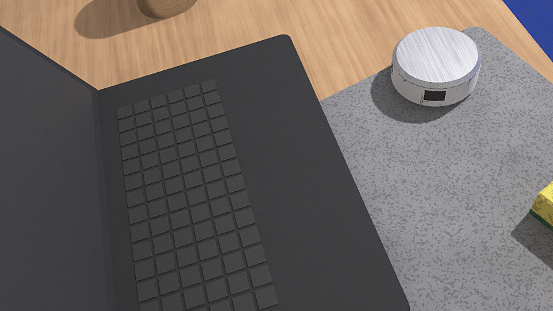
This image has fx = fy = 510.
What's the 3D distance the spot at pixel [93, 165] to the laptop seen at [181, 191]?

94 mm

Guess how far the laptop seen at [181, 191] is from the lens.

480 mm

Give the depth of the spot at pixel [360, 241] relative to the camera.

425 mm

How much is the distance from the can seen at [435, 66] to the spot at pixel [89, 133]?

351 mm

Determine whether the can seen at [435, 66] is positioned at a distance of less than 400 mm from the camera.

no

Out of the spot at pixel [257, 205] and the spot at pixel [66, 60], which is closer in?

the spot at pixel [257, 205]

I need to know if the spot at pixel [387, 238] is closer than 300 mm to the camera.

no

